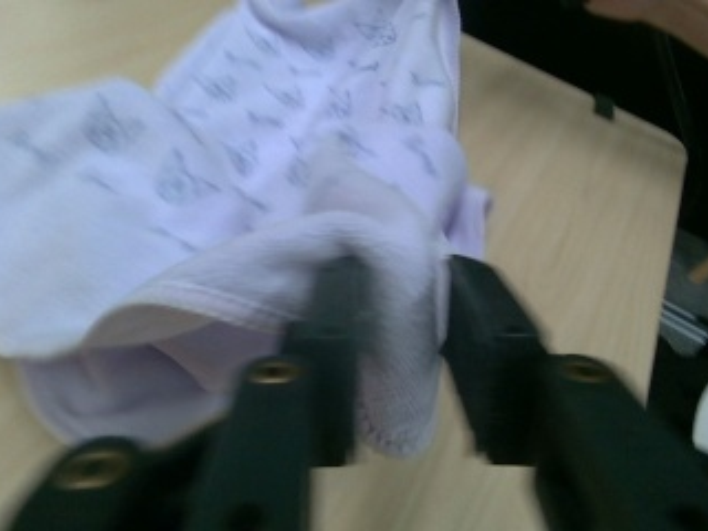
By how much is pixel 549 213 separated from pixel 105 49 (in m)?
0.347

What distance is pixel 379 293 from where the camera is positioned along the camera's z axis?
0.106 m

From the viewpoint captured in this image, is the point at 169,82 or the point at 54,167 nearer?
the point at 54,167

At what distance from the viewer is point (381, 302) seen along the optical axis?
0.347ft

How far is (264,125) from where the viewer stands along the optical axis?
12.64 inches

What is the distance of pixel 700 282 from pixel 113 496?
166.6 centimetres

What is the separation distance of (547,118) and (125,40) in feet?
1.186

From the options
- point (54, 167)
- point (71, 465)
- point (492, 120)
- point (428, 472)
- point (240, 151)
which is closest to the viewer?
point (71, 465)

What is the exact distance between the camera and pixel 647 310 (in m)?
0.297

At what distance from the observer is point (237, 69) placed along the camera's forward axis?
1.145 feet

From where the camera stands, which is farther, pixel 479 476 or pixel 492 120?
pixel 492 120

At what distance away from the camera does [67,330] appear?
204 millimetres

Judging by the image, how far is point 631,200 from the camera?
1.232 feet

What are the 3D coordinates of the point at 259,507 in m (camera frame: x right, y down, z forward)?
(-0.010, 0.025, 0.049)

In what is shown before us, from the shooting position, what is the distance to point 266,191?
0.907 feet

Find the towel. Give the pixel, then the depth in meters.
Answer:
(220, 167), 0.278 meters

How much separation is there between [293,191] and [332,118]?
8.9 centimetres

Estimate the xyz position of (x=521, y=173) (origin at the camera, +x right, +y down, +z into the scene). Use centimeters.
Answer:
(12.8, -7.1, 36.8)
